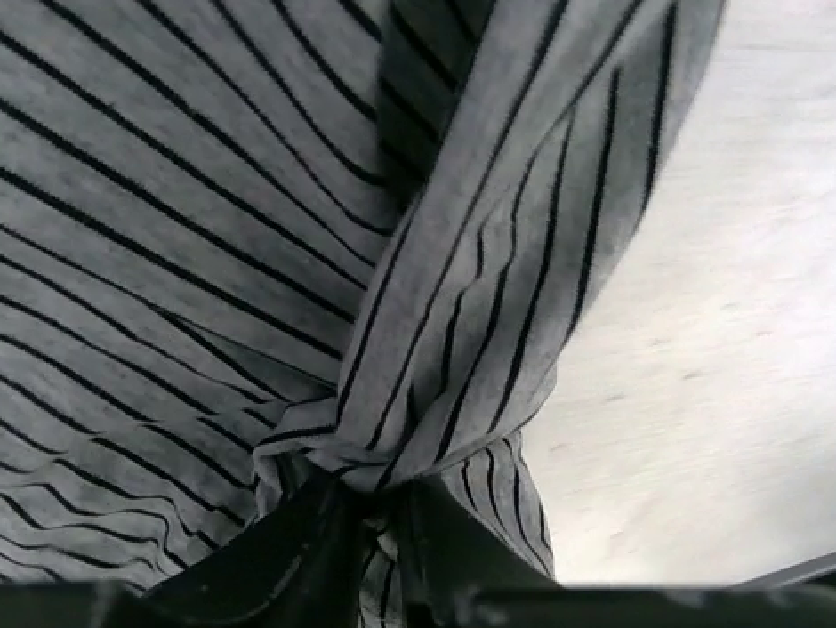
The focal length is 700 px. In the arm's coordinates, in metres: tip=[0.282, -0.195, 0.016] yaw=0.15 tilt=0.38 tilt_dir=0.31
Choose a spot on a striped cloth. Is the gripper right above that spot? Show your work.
Striped cloth: at (219, 216)
Going straight down, the gripper lands at: (372, 425)
Error right in the image: about -0.022 m
Error up in the image: about 0.062 m
Image right, in the arm's axes = (cos(yaw), sin(yaw)) = (cos(0.15), sin(0.15)) = (0.989, 0.149)
Image up, in the arm's axes = (-sin(yaw), cos(yaw)) = (-0.149, 0.989)
Move = error right * image right + error up * image up = -0.022 * (0.989, 0.149) + 0.062 * (-0.149, 0.989) = (-0.031, 0.058) m
Goal = tip + move = (0.282, -0.195) + (-0.031, 0.058) = (0.251, -0.137) m
Length of the move = sqrt((-0.031)^2 + 0.058^2) = 0.066 m
Lined up (within 0.02 m)? 0.066 >= 0.02, so no
